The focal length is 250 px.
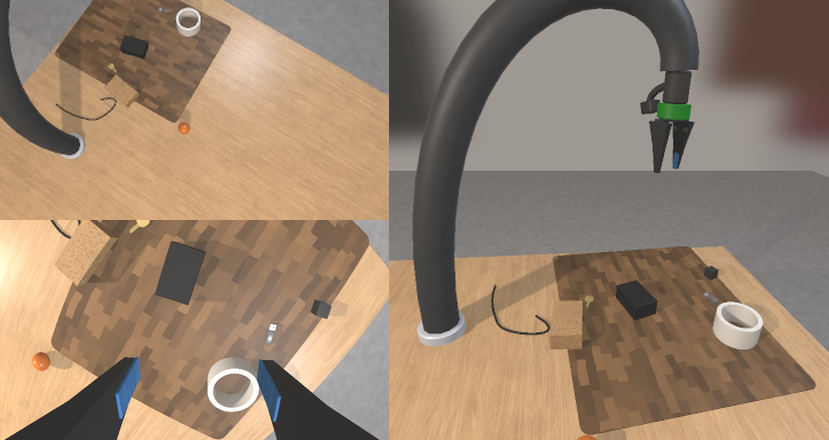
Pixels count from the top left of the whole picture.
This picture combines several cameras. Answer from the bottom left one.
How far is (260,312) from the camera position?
448mm

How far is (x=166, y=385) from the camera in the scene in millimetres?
507

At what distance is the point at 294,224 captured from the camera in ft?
1.289

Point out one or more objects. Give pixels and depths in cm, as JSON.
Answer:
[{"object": "box", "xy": [85, 250], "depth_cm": 38.9}, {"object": "USB stick", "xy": [270, 334], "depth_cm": 45.0}, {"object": "block", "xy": [179, 273], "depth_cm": 39.4}, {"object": "key", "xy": [141, 222], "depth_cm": 40.4}, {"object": "ball", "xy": [40, 361], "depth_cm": 47.0}]

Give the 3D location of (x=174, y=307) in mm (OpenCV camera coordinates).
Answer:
(-36, -42, 453)

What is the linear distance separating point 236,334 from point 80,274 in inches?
12.00

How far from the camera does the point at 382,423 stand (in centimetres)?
165.5

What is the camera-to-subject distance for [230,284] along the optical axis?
43.5 centimetres

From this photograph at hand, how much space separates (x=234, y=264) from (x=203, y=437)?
1.277 feet

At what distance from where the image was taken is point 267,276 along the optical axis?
42.6 cm

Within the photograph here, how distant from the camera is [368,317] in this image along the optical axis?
438 mm

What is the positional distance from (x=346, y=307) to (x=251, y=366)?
0.228 metres

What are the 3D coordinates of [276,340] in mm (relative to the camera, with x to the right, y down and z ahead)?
(156, 21, 464)

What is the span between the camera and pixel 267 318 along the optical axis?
1.479ft
